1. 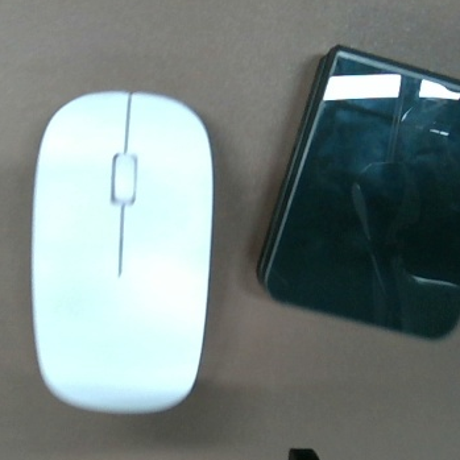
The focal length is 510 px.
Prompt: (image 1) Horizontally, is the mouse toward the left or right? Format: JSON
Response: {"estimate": "left"}

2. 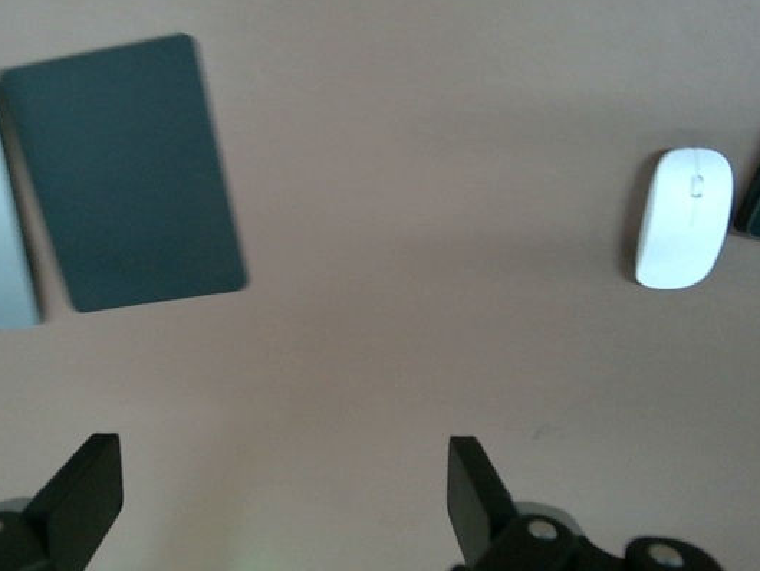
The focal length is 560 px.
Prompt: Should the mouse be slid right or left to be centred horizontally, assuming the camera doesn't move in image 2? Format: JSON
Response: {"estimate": "left"}

